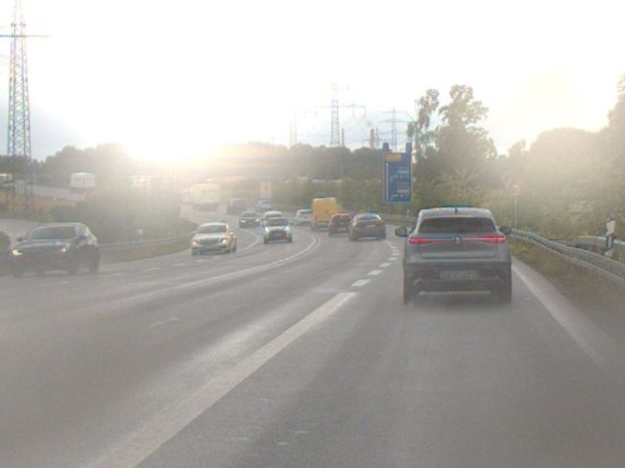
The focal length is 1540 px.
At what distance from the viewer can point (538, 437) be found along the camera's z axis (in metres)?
10.3

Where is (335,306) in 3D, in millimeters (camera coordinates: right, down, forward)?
(367, 1089, 24430)

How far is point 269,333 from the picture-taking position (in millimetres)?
19231

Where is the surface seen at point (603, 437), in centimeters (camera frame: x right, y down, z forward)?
(189, 127, 993)

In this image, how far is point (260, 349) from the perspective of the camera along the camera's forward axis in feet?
55.2

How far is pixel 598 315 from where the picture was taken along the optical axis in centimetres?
2153

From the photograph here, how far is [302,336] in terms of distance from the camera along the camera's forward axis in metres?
18.5

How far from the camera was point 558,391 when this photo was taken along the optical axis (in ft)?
41.6

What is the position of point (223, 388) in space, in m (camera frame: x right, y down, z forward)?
(-0.73, 1.23, 13.07)

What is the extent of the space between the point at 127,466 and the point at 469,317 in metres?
12.4

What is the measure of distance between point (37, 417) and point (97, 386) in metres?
2.14

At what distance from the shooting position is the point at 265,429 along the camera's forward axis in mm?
10768

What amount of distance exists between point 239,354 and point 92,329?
433 cm

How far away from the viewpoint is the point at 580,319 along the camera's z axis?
20.2m

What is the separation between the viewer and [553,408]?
38.1 ft

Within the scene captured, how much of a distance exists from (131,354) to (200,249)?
5939cm
